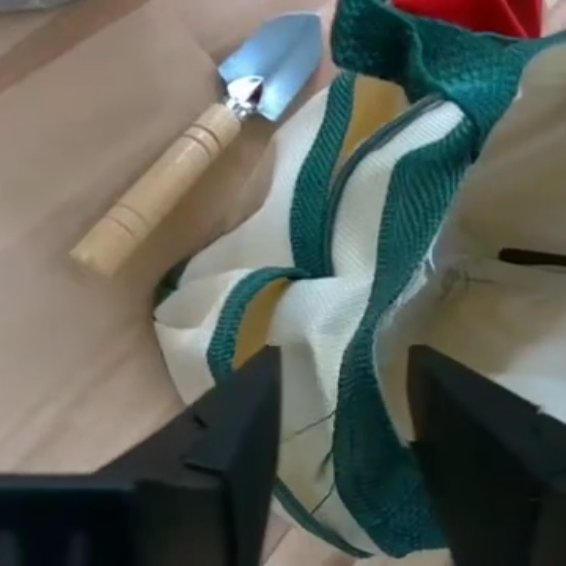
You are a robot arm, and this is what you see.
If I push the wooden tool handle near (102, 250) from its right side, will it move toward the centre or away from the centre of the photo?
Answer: Away from the centre
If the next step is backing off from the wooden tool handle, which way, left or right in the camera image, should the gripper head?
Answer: Right
